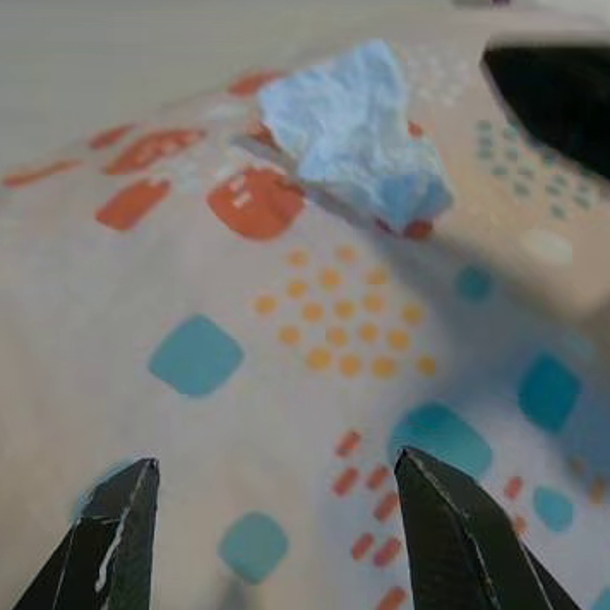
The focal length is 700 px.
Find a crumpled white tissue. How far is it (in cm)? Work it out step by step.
Pixel: (357, 125)
Endpoints: (296, 174), (406, 127)
Size in the image = √((406 − 296)² + (174 − 127)²) = 120 px
Actual size ≈ 4.1 cm
Distance from the camera = focal length × actual size ÷ size in the image = 700 × 4.1 ÷ 120 = 23.9 cm
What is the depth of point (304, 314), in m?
0.206
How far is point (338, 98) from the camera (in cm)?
24.4
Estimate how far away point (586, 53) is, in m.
0.166
